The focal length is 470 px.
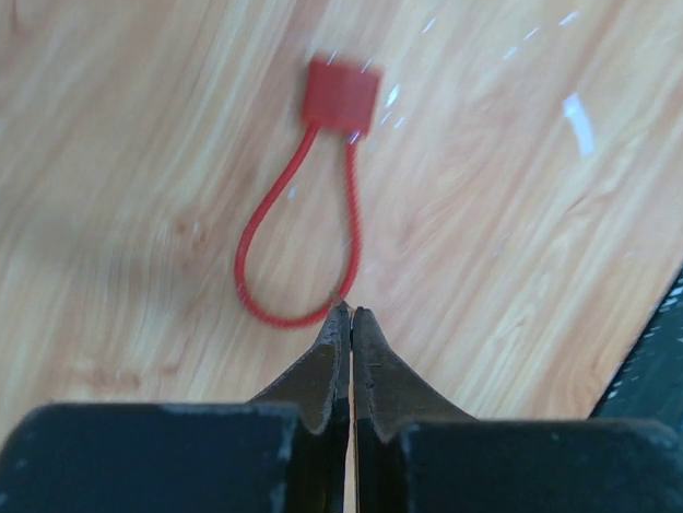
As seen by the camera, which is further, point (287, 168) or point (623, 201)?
point (623, 201)

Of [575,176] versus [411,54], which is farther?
[575,176]

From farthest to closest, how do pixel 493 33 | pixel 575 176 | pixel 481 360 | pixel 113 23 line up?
pixel 481 360
pixel 575 176
pixel 493 33
pixel 113 23

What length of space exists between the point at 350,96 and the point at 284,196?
0.060m

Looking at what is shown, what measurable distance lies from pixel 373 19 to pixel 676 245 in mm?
227

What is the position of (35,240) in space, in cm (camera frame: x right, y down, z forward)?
(-14.9, -0.8, 23.3)

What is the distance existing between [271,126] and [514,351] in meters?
0.193

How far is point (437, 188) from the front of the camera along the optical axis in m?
0.254

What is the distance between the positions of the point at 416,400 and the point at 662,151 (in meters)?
0.270

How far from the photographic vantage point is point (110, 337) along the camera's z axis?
0.819 ft

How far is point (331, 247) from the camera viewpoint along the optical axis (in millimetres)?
255

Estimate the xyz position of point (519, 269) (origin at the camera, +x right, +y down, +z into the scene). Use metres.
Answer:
(0.104, 0.008, 0.273)

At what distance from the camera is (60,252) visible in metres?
0.236

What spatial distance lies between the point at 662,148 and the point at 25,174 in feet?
1.110

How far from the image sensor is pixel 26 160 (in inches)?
8.84

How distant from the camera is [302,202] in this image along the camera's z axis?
24.6 centimetres

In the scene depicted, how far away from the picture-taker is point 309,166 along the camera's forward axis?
0.796ft

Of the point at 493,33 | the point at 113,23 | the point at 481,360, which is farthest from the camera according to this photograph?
the point at 481,360

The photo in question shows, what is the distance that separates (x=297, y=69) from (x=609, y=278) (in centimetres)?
21.8

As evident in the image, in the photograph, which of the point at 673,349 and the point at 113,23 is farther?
the point at 673,349

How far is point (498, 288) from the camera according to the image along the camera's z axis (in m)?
0.274

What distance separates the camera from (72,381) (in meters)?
0.253

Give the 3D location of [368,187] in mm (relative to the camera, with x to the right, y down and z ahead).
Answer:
(15, -36, 249)
